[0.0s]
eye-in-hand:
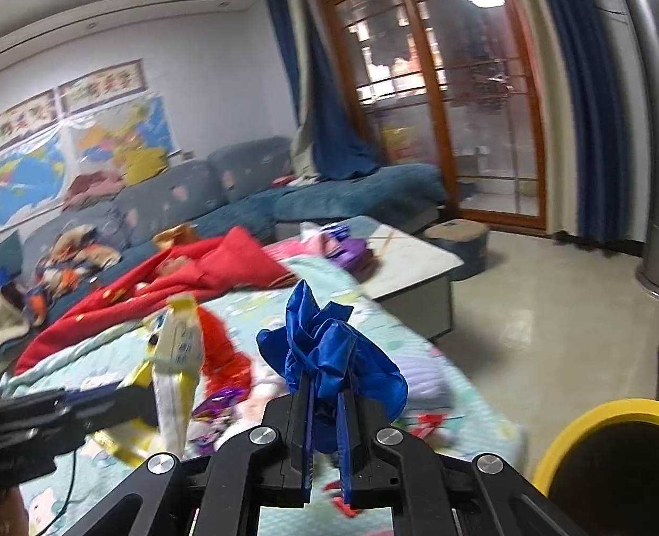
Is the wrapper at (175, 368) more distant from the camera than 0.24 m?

no

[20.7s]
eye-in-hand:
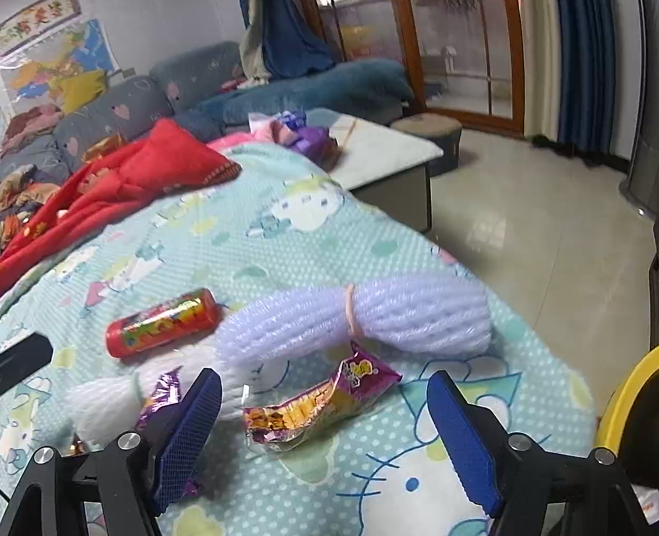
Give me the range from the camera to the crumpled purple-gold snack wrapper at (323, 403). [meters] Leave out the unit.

0.15

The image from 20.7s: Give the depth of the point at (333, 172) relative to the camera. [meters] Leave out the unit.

0.72

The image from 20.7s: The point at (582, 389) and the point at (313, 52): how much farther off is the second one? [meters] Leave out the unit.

1.90

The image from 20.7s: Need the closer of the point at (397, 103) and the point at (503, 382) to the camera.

point at (503, 382)

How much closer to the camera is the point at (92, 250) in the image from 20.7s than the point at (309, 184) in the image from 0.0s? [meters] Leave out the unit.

2.08

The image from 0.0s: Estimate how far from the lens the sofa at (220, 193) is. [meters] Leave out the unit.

2.79

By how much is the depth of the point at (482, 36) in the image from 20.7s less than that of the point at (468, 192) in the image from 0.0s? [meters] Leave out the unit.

0.84

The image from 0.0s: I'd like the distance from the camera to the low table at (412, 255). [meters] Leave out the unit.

0.99

